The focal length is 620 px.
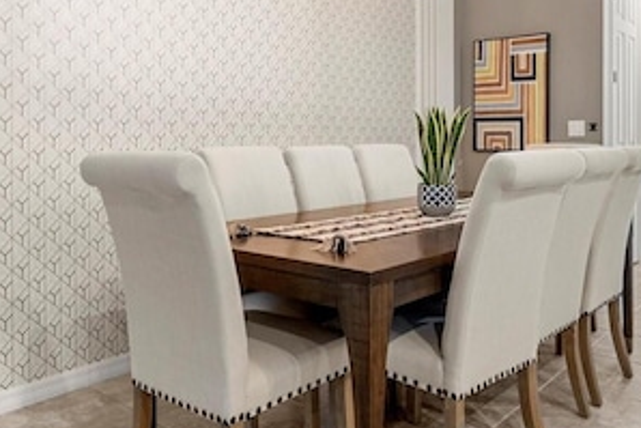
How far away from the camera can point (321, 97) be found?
3725mm

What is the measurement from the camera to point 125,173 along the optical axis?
4.88 feet

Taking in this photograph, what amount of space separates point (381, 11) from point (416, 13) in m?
0.45

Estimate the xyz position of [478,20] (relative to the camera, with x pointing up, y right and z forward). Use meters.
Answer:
(1.59, 1.29, 4.89)

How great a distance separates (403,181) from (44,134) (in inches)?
69.8

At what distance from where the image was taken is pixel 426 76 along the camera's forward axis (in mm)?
4670

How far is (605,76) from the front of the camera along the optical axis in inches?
167

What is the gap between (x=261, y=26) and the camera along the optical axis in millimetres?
3292

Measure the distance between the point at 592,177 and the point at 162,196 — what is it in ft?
4.55

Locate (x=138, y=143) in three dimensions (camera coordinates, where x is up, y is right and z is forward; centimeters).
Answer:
(33, -82, 281)

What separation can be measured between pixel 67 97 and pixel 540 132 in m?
3.43

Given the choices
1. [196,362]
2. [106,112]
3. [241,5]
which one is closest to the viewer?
[196,362]

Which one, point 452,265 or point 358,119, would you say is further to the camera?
point 358,119

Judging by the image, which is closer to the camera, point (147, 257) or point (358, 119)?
point (147, 257)

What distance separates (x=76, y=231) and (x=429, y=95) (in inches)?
116

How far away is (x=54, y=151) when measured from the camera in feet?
8.33

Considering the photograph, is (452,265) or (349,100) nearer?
(452,265)

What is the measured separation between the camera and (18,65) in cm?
238

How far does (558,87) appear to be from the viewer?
4496 mm

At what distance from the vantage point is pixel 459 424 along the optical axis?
1.66 m

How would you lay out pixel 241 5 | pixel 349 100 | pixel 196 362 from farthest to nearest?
pixel 349 100
pixel 241 5
pixel 196 362

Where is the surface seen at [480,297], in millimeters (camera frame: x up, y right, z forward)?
(-204, 409, 1628)

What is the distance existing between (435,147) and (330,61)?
157cm
